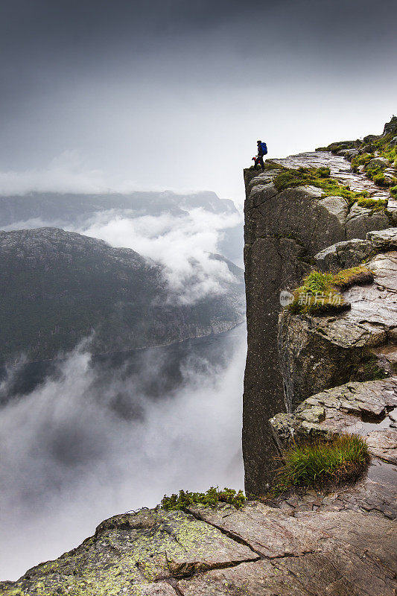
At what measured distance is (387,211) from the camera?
19922 mm

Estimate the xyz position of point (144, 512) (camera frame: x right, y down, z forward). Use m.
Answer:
(-1.20, 4.78, 6.49)

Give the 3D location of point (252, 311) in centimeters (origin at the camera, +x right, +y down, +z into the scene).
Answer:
(518, 131, 2767)

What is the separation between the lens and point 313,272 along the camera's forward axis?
1430 cm

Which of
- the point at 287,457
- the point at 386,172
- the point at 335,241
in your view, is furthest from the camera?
the point at 386,172

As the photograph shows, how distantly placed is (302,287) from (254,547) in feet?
37.0

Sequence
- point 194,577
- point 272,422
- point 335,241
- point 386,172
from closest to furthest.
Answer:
point 194,577 → point 272,422 → point 335,241 → point 386,172

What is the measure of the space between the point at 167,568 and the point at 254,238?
89.8ft

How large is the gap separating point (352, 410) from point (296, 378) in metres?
3.93

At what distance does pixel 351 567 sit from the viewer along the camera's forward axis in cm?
424

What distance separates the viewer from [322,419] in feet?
27.8

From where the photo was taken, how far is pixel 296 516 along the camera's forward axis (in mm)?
5949

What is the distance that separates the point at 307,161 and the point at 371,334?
35.2m

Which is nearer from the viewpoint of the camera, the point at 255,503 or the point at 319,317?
the point at 255,503

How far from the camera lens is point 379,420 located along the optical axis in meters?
8.14

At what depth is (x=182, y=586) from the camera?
13.4 ft

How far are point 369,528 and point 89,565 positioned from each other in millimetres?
4868

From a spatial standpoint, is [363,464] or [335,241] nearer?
[363,464]

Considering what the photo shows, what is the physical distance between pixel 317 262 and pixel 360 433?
1402 centimetres

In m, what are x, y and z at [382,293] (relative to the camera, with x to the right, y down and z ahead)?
(8.79, -0.23, 13.89)

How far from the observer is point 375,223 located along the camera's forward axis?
19.7 m

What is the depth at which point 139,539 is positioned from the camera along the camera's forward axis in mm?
5422

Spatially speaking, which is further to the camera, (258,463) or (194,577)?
(258,463)
